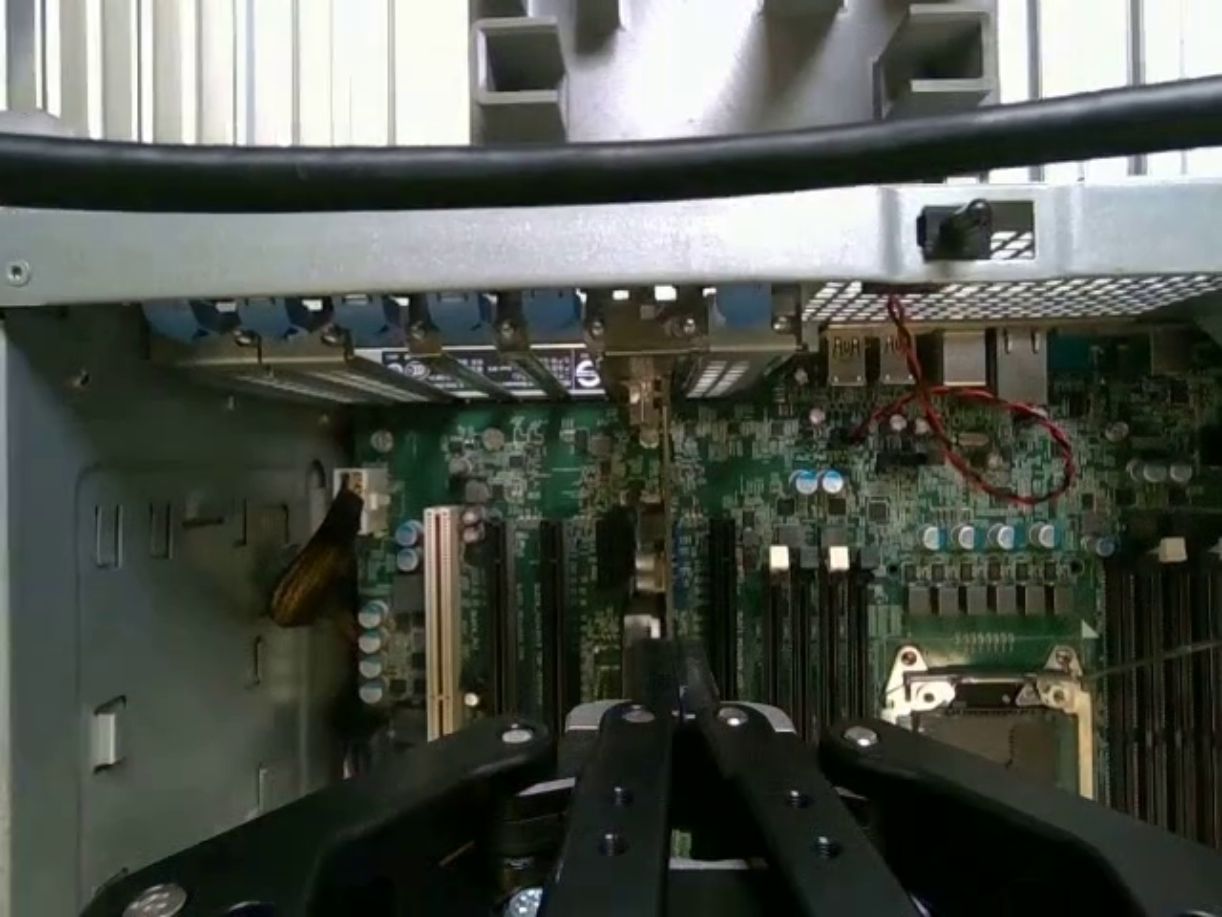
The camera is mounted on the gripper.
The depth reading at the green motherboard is 26.1 cm.
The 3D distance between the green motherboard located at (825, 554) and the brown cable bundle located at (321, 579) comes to 16.4 cm.
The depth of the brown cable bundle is 21.6 cm.
